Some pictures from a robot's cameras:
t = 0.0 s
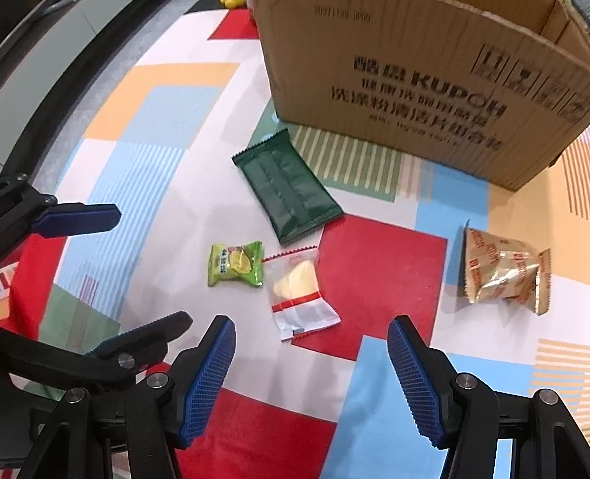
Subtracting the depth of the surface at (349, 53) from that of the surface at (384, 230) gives 2.4 in.
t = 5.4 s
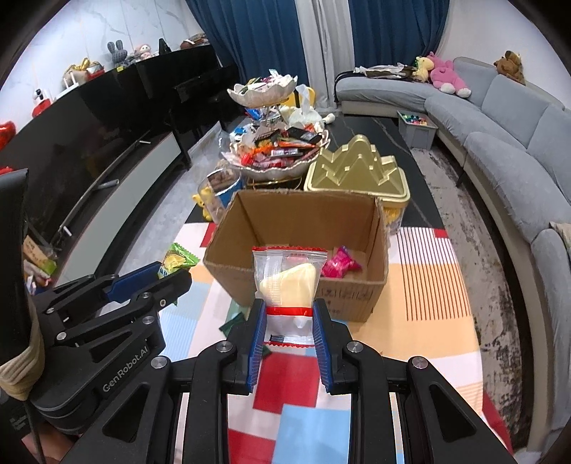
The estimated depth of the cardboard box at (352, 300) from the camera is 10.4 in.
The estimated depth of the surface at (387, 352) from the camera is 11.8 in.
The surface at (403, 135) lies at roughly 54.1 in from the camera.
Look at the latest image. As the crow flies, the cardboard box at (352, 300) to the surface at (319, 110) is 94.7 in.
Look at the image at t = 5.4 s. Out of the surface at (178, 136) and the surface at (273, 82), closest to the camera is the surface at (273, 82).
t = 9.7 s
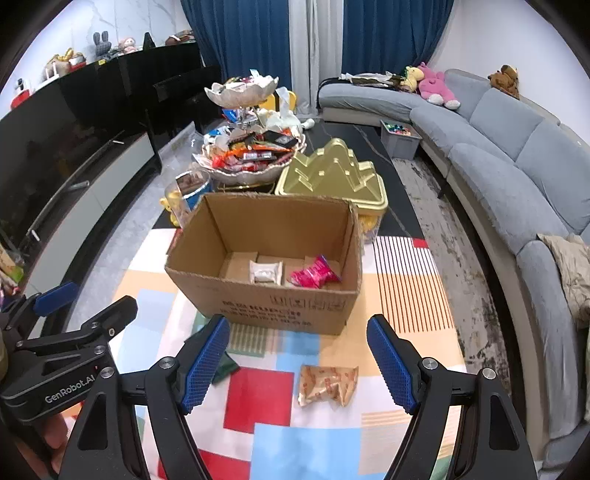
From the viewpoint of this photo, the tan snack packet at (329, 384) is 10.3 in away.
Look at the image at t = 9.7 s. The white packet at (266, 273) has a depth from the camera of 15.0 in.
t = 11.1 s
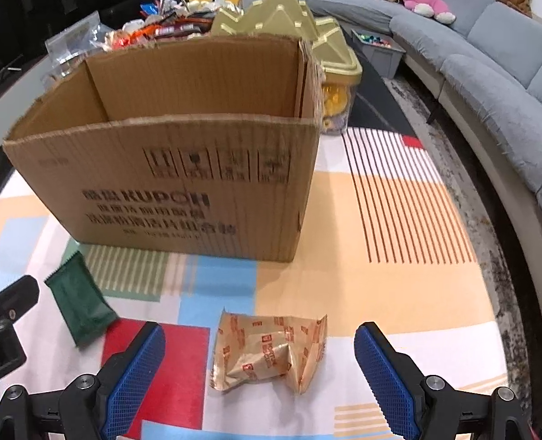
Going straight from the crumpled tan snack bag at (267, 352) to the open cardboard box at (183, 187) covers 4.7 in.
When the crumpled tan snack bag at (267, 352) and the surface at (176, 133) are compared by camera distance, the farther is the crumpled tan snack bag at (267, 352).
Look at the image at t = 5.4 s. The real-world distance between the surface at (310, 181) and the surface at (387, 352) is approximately 13.7 in.
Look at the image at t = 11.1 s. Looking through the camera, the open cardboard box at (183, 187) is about 6.6 in away.
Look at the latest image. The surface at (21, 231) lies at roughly 10.4 in from the camera.
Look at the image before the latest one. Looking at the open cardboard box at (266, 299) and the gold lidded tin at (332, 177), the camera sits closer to the open cardboard box.
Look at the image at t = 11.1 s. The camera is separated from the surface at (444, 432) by 1.8 in.
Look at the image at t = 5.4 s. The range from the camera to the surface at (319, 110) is 82.0 in.
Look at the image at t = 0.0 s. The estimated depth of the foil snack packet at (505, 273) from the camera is 6.7 in.
